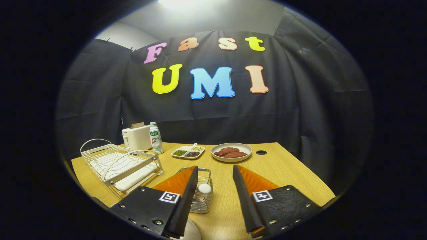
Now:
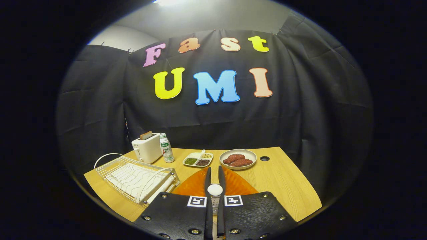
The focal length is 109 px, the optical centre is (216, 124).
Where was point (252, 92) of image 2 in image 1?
[247, 88]
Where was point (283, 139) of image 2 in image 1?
[281, 136]
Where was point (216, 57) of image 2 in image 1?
[213, 55]
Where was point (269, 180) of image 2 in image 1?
[266, 173]
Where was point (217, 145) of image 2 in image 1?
[211, 140]
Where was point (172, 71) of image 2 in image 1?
[170, 67]
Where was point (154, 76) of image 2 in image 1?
[153, 72]
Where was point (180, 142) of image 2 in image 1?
[173, 137]
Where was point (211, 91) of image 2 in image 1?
[207, 86]
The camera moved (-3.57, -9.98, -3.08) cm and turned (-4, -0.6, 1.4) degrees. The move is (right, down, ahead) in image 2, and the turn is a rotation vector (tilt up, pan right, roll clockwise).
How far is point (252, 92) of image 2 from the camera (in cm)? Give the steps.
In image 1: (247, 88)
Lens distortion: too large to triangulate
Estimated depth ≈ 80.2 cm
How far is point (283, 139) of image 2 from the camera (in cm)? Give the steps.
In image 1: (281, 136)
Lens distortion: too large to triangulate
Estimated depth ≈ 83.1 cm
